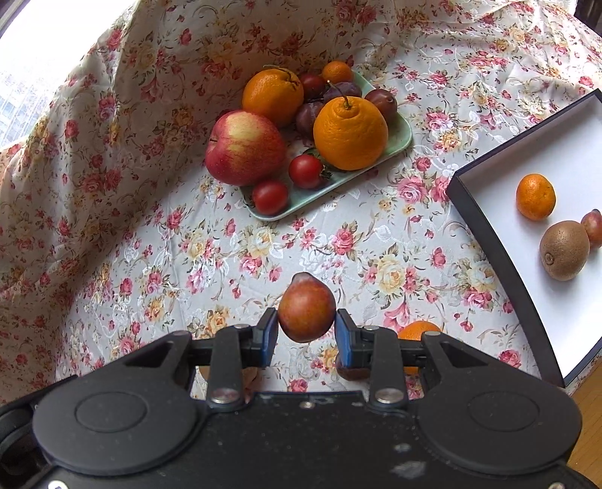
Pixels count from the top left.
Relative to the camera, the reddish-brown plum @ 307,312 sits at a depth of 12.1 centimeters.
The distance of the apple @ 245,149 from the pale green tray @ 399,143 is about 15.4 centimeters.
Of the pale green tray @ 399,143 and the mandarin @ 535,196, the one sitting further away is the pale green tray.
